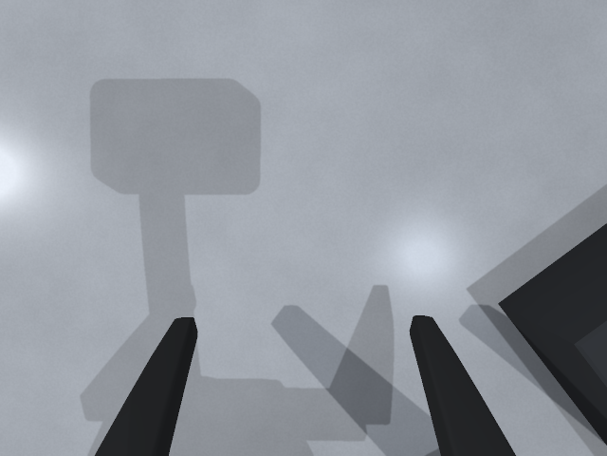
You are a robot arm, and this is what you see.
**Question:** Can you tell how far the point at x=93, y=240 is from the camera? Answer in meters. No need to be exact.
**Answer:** Depth: 0.14 m.

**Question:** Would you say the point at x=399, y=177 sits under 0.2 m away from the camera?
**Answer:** Yes.

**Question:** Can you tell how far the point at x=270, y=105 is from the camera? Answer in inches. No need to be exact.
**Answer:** Looks like 5 in.

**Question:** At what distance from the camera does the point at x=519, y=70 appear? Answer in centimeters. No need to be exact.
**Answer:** 13 cm, roughly.

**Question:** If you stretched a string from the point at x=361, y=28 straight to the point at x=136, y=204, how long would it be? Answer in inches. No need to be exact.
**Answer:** Around 4 in, point to point.

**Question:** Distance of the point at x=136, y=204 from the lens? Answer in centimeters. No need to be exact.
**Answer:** It's about 14 cm away.

